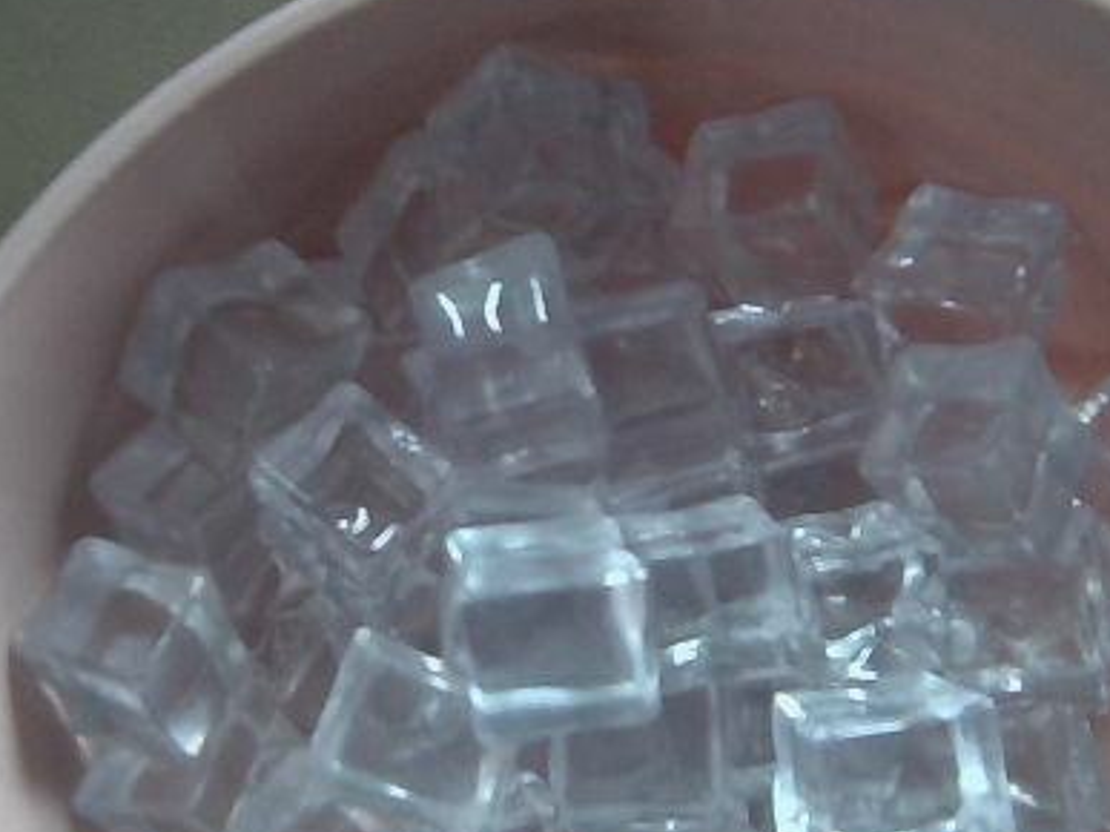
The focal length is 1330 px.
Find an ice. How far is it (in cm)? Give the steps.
Pixel: (965, 271)
Opposite edges: (872, 257), (1063, 276)
Apparent size = √((1063 − 872)² + (276 − 257)²) = 192 px
True size ≈ 2.7 cm
Depth = focal length × true size ÷ apparent size = 1330 × 2.7 ÷ 192 = 18.7 cm
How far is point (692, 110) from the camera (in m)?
0.187
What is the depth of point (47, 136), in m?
0.235
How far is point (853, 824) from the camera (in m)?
0.166
